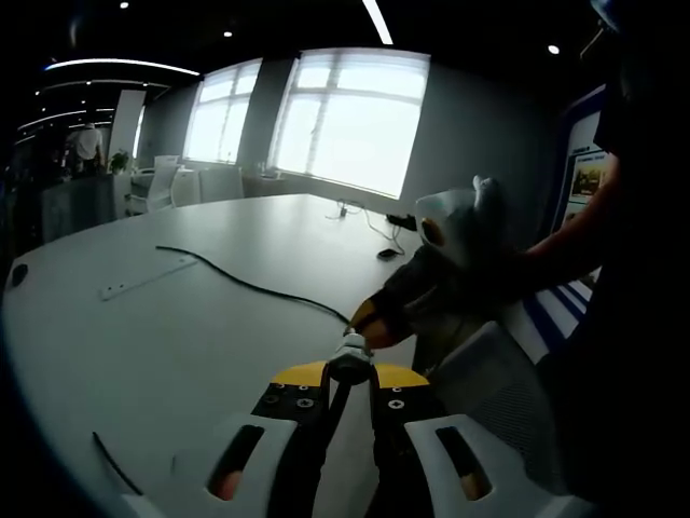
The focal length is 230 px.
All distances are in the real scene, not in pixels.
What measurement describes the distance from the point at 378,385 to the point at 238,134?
13.146ft

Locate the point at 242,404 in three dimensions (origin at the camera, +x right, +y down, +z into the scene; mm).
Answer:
(-140, 187, 232)

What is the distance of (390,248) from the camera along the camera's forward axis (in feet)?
3.419

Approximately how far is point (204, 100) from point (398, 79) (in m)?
3.921

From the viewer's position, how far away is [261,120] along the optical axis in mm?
2709

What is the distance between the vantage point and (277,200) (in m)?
1.543

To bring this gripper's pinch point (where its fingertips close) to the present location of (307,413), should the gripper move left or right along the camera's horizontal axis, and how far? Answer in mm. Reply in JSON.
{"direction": "left", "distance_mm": 18}

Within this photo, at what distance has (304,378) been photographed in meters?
0.091

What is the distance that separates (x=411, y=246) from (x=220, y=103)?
14.199 feet

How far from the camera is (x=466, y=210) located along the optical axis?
15.9 cm

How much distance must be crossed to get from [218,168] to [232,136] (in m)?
2.095

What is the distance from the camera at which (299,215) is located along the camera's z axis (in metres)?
1.239

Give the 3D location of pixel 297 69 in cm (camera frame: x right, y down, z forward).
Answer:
(-74.4, -275.5, 236.1)

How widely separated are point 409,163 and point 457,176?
51.1cm

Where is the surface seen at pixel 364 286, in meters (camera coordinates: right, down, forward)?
(0.045, 0.070, 0.628)

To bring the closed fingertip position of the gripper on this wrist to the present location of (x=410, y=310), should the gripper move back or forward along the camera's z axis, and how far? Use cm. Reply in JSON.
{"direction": "forward", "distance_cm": 9.2}

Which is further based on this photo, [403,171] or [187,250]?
[403,171]

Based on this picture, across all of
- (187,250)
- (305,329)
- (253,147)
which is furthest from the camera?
(253,147)

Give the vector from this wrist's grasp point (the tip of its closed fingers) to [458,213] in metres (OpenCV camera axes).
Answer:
(0.082, -0.096, 0.045)

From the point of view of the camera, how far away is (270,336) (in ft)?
1.212

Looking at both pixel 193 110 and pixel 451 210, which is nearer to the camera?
pixel 451 210

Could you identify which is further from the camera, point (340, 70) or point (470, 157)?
point (340, 70)

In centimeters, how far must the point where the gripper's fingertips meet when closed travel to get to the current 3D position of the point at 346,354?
1.1

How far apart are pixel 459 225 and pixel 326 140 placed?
277.0cm

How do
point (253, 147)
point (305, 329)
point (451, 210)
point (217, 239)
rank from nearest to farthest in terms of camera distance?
point (451, 210), point (305, 329), point (217, 239), point (253, 147)

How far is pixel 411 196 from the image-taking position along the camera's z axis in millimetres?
2211

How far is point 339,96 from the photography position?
2277mm
